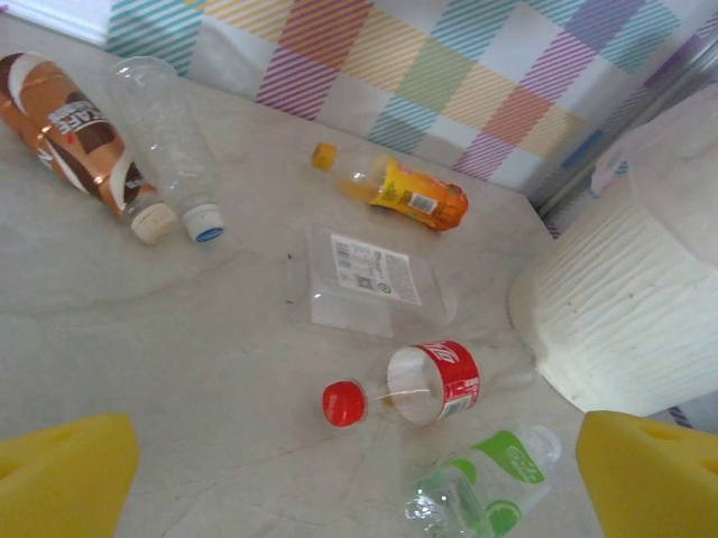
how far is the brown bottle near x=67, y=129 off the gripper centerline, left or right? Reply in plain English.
Close to 20.7 centimetres to the left.

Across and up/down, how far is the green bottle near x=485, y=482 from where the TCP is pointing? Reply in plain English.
Move 8.8 centimetres to the right and 18.4 centimetres down to align with the green bottle near x=485, y=482.

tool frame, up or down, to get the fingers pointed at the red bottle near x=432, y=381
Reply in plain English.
In the gripper's frame, the vertical direction toward the red bottle near x=432, y=381 is down.

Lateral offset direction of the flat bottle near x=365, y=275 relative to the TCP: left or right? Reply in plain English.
I'm going with right.

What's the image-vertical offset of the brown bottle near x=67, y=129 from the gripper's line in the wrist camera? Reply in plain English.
I'd say 2.6 centimetres up.

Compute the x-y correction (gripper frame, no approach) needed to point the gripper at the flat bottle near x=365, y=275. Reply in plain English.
In the gripper's frame, pointing the fingers straight at the flat bottle near x=365, y=275 calls for a shift of 1.1 centimetres to the right and 9.8 centimetres down.

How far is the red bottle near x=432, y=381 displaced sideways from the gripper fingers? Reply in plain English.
Best guess: 6.0 centimetres to the right.

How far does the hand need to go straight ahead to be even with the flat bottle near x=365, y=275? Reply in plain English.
Something like 27.2 centimetres.

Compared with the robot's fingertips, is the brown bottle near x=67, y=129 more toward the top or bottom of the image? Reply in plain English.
The brown bottle near x=67, y=129 is closer to the top edge than the robot's fingertips.

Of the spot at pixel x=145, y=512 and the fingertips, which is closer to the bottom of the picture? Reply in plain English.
The spot at pixel x=145, y=512 is nearer the bottom of the picture than the fingertips.

